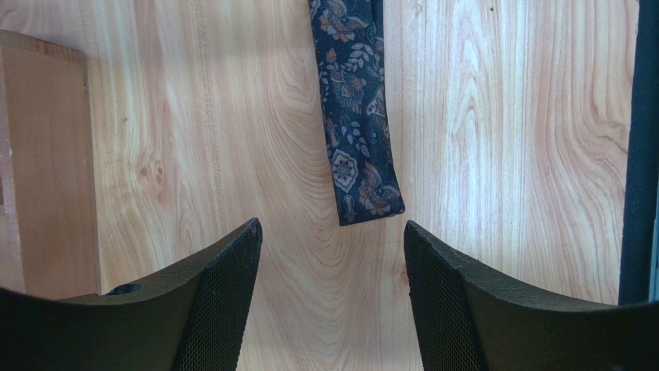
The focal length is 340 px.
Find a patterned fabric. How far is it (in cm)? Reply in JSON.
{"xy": [346, 19], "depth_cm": 17.0}
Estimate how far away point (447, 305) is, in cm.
9.3
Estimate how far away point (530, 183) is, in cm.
18.5
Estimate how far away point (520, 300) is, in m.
0.070
